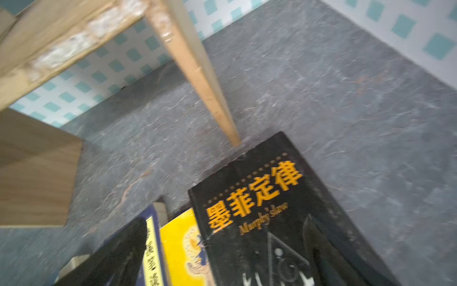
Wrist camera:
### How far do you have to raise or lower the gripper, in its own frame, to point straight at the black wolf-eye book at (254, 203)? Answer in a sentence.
The up/down offset of the black wolf-eye book at (254, 203) from the tool axis, in the gripper's own frame, is 57 millimetres down.

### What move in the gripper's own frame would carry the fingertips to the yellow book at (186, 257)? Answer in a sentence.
For the tool tip to get to the yellow book at (186, 257), move it 46 millimetres to the left, 128 millimetres down and 53 millimetres forward.

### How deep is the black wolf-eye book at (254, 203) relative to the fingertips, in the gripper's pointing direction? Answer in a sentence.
In the pointing direction, the distance still to close between the jaws and the black wolf-eye book at (254, 203) is 69 millimetres.

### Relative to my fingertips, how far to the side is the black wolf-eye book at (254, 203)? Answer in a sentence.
The TCP must translate sideways to align with the black wolf-eye book at (254, 203), by 36 millimetres to the right.

